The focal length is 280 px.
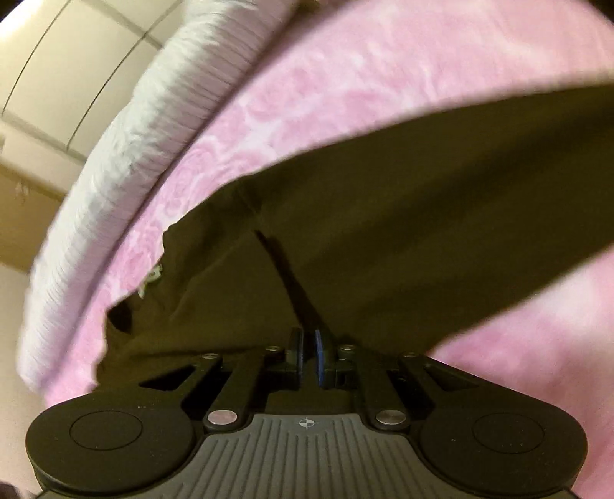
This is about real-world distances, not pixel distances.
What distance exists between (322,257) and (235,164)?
6.80 inches

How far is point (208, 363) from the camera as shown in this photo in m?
0.080

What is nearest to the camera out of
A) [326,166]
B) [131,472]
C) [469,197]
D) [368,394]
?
[131,472]

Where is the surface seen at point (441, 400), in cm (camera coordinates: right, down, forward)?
(3.4, 3.2, 5.6)

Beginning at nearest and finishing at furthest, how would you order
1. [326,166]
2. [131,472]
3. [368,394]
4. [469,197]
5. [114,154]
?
[131,472] < [368,394] < [469,197] < [326,166] < [114,154]

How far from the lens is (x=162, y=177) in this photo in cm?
41.0

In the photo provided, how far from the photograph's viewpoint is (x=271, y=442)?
1.92 inches

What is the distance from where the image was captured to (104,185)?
38.8 cm

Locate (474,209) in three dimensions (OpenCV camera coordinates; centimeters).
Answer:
(9.7, -3.1, 13.3)

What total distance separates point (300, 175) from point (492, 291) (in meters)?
0.150

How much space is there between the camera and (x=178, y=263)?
0.803ft

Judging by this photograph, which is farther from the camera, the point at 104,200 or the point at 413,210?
the point at 104,200

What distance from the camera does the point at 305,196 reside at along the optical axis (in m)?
0.199

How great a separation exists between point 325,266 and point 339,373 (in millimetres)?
97

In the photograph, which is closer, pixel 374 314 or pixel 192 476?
pixel 192 476

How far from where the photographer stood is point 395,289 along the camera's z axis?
14.9 cm

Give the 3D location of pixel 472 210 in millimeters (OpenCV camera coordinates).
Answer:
(96, -30, 134)

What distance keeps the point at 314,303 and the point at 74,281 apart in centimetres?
55.5

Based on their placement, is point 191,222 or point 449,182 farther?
point 191,222

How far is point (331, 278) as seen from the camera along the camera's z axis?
0.172 m

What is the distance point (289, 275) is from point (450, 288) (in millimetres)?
101

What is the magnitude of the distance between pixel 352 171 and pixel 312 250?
2.38 inches

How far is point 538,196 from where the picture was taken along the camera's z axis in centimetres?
11.2
